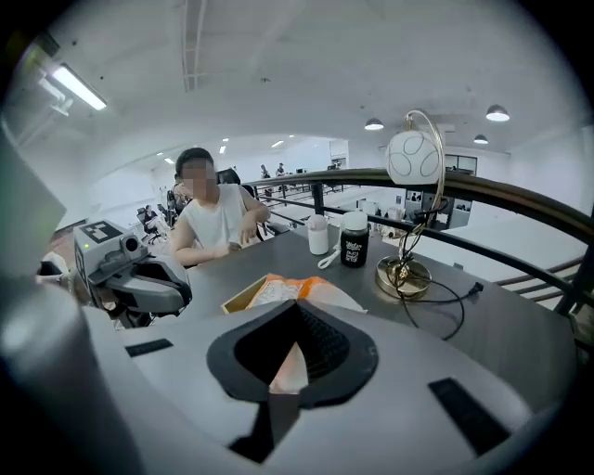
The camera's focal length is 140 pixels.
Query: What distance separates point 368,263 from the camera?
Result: approximately 0.41 m
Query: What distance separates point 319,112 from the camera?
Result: approximately 3.06 m
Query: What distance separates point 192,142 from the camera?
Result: approximately 2.53 m
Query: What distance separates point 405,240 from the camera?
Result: approximately 0.29 m
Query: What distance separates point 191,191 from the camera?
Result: approximately 0.53 m
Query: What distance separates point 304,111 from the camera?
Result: approximately 2.95 m
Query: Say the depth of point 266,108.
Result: approximately 2.60 m
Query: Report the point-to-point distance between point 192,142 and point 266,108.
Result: approximately 1.94 m
